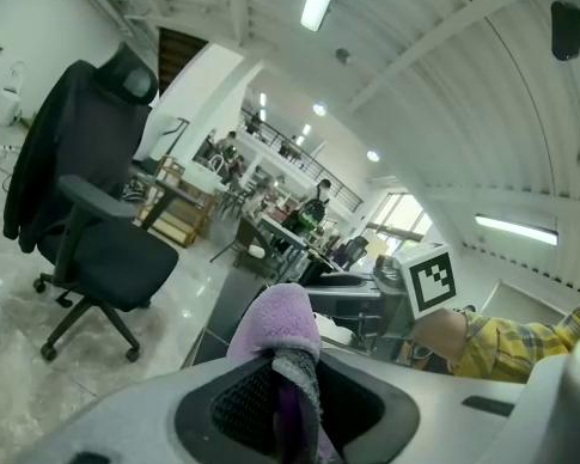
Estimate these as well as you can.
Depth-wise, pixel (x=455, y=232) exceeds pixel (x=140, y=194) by 1.19 m.
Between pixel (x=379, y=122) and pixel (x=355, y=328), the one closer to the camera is pixel (x=355, y=328).
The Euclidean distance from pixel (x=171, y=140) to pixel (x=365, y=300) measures 3.52 m.
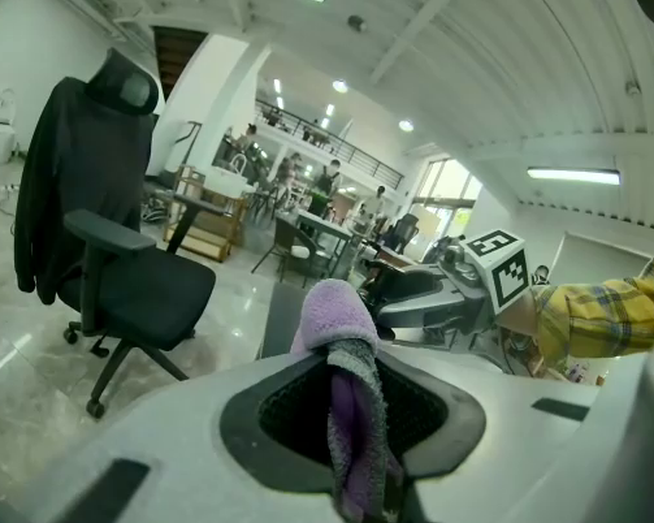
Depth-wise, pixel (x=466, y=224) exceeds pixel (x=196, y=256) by 2.53 m.
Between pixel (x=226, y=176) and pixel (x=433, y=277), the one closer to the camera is pixel (x=433, y=277).
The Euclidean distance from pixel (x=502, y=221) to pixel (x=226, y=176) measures 5.14 m.
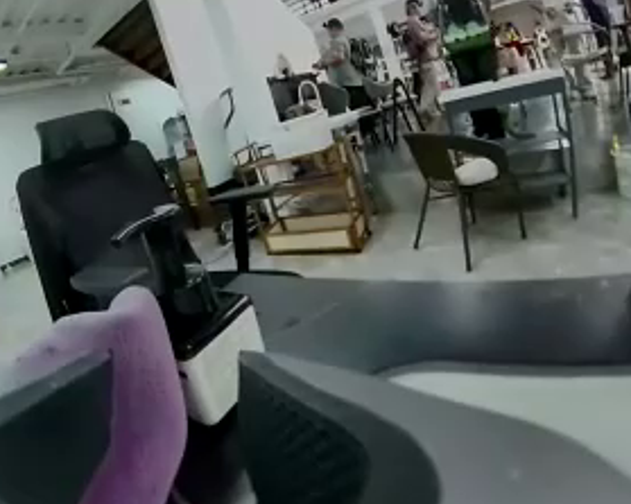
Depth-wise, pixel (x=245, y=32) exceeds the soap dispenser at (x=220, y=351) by 2.28 m.
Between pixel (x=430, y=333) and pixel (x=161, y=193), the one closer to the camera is pixel (x=430, y=333).
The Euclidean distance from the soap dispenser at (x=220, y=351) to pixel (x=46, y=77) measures 5.64 m.
